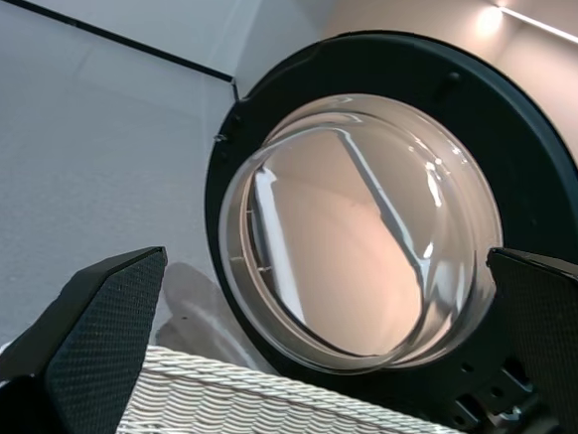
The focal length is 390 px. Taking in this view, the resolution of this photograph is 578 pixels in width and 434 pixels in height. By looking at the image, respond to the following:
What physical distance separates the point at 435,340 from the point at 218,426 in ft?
0.648

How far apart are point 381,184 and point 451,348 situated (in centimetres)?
16.1

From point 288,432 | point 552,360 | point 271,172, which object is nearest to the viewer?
point 552,360

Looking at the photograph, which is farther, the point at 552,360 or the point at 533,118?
the point at 533,118

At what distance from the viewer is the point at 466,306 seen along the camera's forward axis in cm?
32.8

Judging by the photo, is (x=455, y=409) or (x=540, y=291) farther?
(x=455, y=409)

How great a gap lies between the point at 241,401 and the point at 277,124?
27.4 cm

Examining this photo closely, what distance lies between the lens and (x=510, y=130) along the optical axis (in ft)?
0.943

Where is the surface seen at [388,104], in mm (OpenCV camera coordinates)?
(85, -96, 331)

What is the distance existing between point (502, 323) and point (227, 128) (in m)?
0.345

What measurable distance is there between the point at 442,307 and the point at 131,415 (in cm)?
25.3

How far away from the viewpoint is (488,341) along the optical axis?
33.1 cm

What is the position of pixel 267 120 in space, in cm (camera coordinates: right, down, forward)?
(-2.4, -10.4, 41.9)

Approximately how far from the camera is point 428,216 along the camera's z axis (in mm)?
319

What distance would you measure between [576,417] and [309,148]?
0.307 m

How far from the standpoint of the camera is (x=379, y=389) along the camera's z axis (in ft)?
1.318

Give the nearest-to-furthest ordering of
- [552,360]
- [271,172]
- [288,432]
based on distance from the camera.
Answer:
[552,360] → [288,432] → [271,172]

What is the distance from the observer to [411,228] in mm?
327

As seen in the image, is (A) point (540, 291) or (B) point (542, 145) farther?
(B) point (542, 145)

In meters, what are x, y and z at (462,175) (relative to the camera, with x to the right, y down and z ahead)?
(0.138, -0.033, 0.309)

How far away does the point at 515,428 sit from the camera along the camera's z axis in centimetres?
35.3

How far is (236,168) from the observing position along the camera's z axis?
18.14 inches

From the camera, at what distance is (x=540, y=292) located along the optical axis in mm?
87
